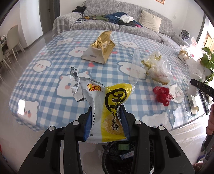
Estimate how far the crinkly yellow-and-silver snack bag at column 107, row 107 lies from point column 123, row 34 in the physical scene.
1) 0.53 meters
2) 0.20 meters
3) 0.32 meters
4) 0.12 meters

1)

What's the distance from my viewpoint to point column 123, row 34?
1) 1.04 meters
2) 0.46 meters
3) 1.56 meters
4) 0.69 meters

2)

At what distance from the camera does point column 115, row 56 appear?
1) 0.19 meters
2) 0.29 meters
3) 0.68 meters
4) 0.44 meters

2)

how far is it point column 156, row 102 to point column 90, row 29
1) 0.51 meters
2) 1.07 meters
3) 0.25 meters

2)

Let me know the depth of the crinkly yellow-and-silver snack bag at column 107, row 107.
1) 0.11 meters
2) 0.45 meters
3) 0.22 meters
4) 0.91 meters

1)

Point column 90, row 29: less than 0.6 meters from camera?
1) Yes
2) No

2)

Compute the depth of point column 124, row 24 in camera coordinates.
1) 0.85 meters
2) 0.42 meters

1)

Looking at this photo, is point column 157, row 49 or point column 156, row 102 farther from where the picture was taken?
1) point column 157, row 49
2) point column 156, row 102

1)

